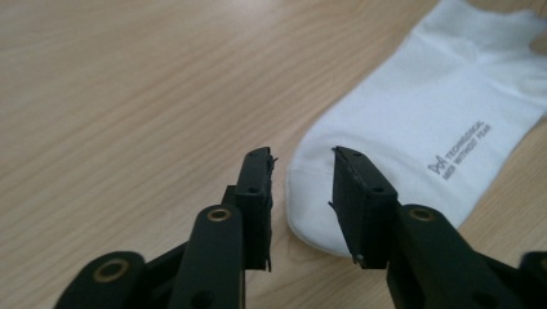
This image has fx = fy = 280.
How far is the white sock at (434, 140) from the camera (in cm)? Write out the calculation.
Physical size ≈ 8.8 cm
Endpoints: (370, 76), (484, 190)
Size in pixels = √((484 - 370)² + (190 - 76)²) = 161 px
Depth = focal length · physical size / size in pixels = 280 · 8.8 / 161 = 15.3 cm
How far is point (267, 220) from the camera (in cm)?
7.9
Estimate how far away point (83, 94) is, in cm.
17.6
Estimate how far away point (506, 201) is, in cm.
14.2
